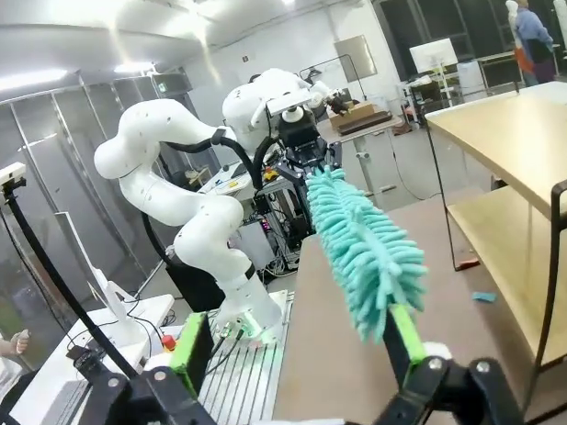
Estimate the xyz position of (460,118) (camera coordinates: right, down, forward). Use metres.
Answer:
(0.277, -0.148, 0.454)

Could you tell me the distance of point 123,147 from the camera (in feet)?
2.461

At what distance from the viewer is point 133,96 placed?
13.768 feet

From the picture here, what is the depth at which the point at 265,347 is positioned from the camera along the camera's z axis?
0.880m

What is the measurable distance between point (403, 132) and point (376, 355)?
16.866ft

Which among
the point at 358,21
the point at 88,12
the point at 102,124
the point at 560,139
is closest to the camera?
the point at 560,139

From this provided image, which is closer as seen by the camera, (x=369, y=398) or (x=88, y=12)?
(x=369, y=398)

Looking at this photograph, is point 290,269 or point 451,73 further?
point 451,73

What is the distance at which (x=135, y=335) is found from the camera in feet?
3.115

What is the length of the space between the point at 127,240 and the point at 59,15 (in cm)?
259.5

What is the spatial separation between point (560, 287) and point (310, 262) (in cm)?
69.2

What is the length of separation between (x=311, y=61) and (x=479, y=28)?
3.819 m

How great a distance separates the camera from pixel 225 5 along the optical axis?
3.522 meters

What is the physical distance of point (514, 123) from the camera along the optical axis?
1.158 feet

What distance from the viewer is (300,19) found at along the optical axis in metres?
5.306

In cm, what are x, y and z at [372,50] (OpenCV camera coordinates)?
(167.2, -307.6, 558.2)

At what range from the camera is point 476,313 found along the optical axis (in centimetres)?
52.2

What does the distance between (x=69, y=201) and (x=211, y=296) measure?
186.9cm

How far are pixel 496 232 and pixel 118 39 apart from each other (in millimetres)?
3694

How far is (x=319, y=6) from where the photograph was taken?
518.6 cm

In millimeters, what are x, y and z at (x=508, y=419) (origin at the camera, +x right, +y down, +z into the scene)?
(62, 56, 62)

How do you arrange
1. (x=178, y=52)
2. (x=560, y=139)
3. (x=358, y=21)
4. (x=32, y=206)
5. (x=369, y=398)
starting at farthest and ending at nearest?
(x=358, y=21)
(x=178, y=52)
(x=32, y=206)
(x=369, y=398)
(x=560, y=139)
